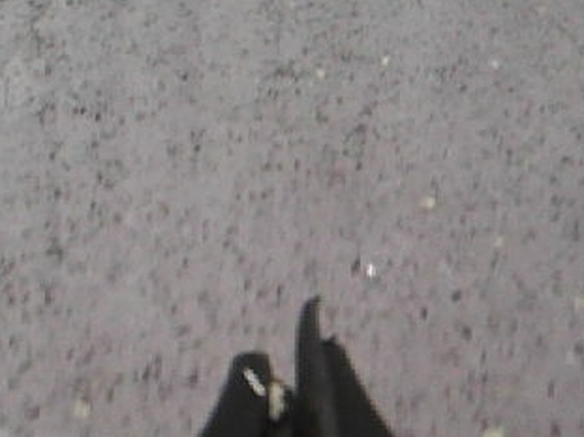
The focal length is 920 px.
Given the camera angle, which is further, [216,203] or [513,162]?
[513,162]

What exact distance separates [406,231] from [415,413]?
54 mm

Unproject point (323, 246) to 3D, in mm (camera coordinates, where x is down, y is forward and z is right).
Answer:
(7, 219, 8)

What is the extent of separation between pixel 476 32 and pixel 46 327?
17.6 cm

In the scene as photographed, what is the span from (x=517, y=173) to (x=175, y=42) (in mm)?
112

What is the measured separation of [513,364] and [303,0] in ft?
0.531

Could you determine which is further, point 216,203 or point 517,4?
point 517,4

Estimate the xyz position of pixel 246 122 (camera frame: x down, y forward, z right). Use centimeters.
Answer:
(-2.7, 25.4, -1.2)

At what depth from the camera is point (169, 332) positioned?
0.195 m

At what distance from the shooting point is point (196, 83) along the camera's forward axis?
268 mm

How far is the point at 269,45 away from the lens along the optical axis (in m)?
0.286

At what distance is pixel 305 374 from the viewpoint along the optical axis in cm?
10.9

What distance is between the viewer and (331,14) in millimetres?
305

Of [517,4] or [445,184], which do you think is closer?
[445,184]

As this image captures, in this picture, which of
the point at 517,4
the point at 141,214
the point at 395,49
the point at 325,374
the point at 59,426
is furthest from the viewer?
the point at 517,4

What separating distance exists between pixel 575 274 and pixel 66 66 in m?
0.154

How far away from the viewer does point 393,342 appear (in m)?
0.197

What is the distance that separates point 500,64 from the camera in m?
0.288

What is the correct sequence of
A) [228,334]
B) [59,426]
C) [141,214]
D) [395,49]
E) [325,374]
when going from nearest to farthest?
[325,374] → [59,426] → [228,334] → [141,214] → [395,49]

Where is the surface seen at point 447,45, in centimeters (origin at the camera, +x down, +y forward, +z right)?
(-5.5, 29.4, 5.0)

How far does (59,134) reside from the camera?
0.246 metres

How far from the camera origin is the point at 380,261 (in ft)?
0.708

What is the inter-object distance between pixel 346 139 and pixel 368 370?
0.263 ft
